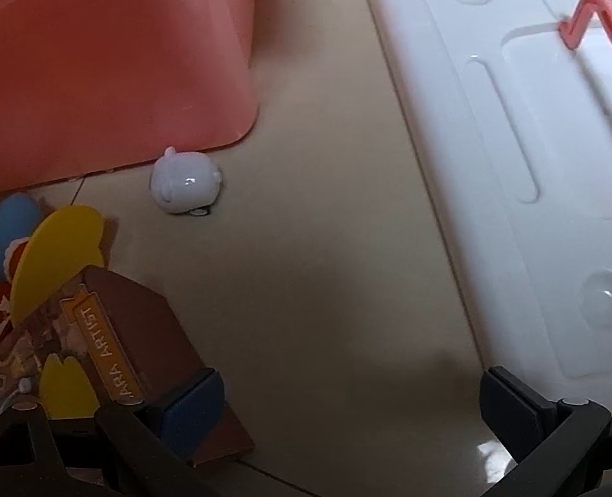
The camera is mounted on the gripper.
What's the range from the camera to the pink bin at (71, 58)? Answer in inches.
5.8 inches

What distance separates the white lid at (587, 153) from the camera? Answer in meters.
0.191 meters

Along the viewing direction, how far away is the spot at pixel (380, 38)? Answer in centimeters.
23.9 centimeters

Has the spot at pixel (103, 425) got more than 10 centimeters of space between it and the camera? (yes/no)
no

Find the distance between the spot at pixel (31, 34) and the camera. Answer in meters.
0.130 meters

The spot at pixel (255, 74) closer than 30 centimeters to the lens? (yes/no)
yes

